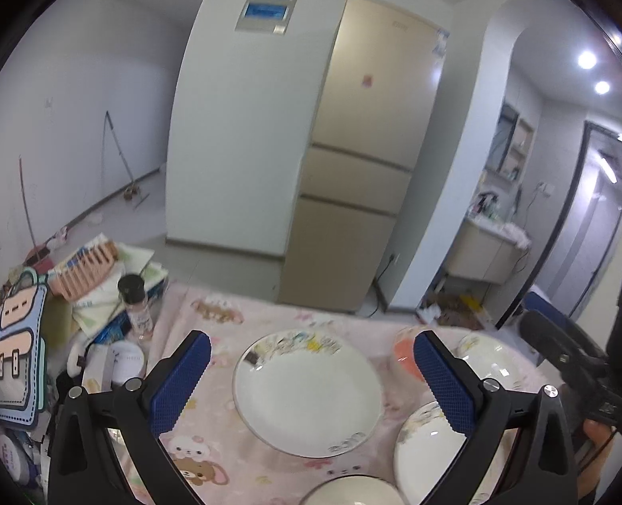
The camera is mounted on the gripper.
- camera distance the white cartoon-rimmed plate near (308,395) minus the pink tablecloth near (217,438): 0.087m.
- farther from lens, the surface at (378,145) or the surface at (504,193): The surface at (504,193).
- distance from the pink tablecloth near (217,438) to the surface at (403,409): 0.265m.
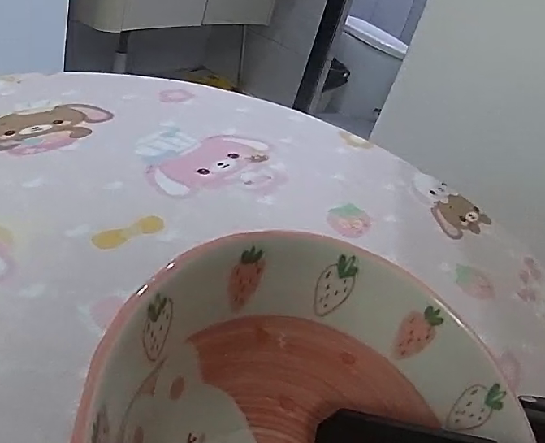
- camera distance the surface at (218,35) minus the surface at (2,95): 1.875m.
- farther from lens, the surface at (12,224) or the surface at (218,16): The surface at (218,16).
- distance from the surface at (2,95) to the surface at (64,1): 1.074m.
